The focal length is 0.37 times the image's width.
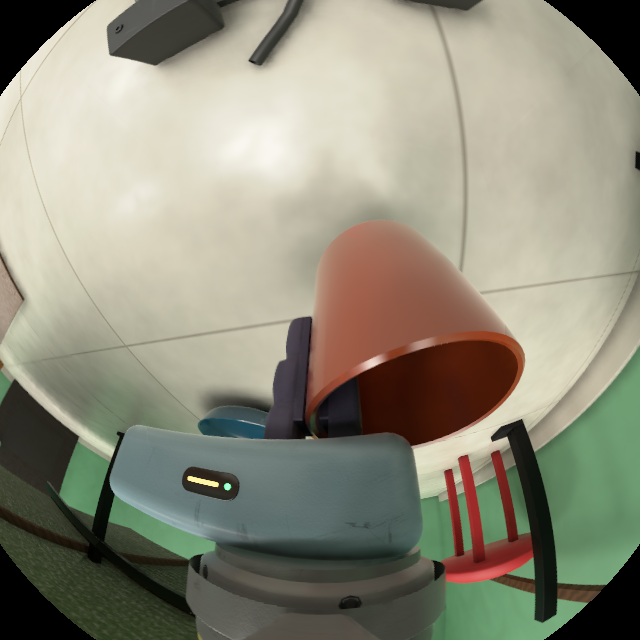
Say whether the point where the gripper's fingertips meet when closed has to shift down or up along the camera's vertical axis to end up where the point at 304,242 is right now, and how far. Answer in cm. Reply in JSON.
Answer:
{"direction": "up", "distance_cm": 7.2}

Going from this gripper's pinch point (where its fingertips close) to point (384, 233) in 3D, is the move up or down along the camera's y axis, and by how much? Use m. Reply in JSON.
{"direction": "up", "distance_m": 0.041}

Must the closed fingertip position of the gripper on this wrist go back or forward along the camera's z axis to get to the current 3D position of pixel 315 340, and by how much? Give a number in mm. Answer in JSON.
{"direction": "back", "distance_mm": 39}

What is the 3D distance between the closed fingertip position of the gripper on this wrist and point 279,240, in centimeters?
11.5

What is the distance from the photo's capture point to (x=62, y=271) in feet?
0.68

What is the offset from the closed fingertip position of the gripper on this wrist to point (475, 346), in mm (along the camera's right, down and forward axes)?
(70, 9, -27)

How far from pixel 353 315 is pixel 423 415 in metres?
0.08

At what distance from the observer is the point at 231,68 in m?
0.10

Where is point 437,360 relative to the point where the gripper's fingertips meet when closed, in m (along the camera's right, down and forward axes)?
(0.062, 0.019, -0.002)

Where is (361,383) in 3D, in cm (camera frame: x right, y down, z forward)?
(2.2, 3.4, 12.1)

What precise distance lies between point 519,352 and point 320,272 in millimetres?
90

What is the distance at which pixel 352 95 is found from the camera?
11.6cm

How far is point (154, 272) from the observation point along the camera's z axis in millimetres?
219

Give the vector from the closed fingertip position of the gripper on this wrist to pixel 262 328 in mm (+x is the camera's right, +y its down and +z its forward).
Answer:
(-69, 7, 150)

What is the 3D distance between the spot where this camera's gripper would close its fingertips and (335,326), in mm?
50

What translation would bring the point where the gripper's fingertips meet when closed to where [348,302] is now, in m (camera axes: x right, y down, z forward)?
(0.007, -0.008, -0.048)

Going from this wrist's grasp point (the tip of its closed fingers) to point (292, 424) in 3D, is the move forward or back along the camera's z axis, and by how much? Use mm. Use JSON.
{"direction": "back", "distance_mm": 47}

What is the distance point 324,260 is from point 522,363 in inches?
3.79

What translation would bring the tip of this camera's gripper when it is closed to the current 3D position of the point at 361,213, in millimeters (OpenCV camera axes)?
(33, -92, 62)

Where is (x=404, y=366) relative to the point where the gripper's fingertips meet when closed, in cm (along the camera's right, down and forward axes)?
(4.7, 2.4, 1.0)
